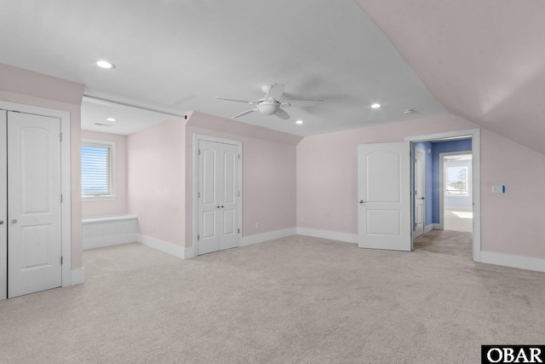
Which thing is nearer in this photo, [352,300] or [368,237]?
[352,300]

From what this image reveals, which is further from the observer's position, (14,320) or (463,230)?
(463,230)

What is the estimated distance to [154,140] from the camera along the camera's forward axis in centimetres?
562

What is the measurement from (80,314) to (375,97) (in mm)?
4453

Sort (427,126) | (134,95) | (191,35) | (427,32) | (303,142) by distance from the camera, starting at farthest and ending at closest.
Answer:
(303,142) > (427,126) > (134,95) > (191,35) > (427,32)

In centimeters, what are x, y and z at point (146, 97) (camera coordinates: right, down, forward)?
(-186, -125, 390)

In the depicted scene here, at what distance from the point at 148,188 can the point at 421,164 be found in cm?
683

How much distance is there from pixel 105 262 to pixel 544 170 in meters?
7.16

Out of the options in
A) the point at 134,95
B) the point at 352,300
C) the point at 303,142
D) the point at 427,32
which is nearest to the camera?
the point at 427,32

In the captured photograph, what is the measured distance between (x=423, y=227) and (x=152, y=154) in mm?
6950

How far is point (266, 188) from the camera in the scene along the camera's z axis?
626cm

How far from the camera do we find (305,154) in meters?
6.89

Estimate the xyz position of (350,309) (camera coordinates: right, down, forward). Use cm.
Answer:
(82, 133, 276)

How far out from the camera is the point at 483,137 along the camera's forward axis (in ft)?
14.5

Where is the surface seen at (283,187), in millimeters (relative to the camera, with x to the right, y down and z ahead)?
(294, 131, 6723)

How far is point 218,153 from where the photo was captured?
17.3ft

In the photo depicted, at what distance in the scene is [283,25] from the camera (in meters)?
2.10

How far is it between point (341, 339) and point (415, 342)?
61 cm

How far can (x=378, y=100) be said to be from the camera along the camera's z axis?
3.95 metres

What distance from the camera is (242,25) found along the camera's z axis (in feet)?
6.91

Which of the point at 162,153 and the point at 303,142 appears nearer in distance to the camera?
the point at 162,153

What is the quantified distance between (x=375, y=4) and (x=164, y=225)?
496 cm

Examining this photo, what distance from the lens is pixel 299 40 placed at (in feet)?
7.62
